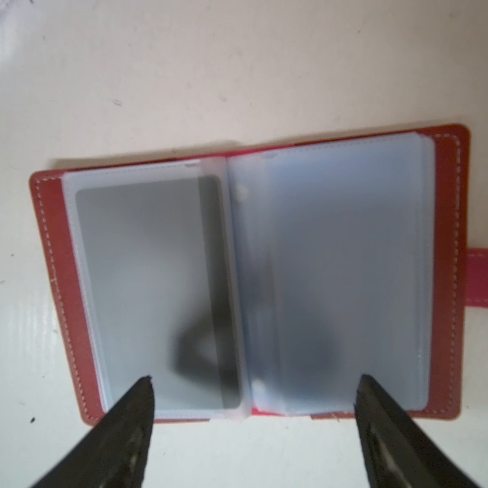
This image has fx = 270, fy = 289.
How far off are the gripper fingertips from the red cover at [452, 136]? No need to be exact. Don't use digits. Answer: eleven centimetres
